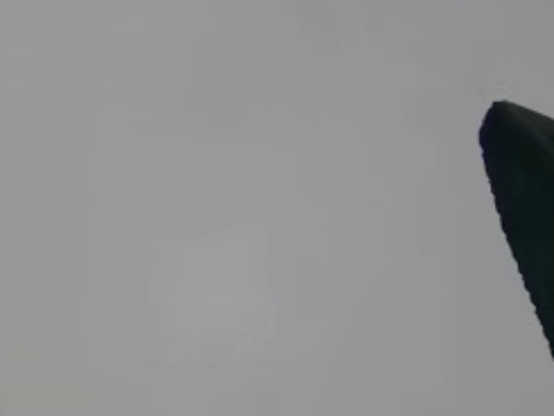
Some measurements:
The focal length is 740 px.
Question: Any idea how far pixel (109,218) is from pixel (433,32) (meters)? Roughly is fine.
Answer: approximately 0.23 meters

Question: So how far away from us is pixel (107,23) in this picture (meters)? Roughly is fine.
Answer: approximately 0.38 meters

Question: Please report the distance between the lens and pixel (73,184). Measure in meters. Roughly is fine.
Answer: approximately 0.30 meters

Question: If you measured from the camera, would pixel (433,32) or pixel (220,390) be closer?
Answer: pixel (220,390)

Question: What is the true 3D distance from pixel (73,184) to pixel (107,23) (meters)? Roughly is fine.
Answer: approximately 0.12 meters

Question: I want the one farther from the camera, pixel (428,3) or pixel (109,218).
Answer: pixel (428,3)

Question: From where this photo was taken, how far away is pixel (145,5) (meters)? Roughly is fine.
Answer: approximately 0.40 meters

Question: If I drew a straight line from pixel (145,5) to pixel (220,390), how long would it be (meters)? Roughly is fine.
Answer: approximately 0.24 meters

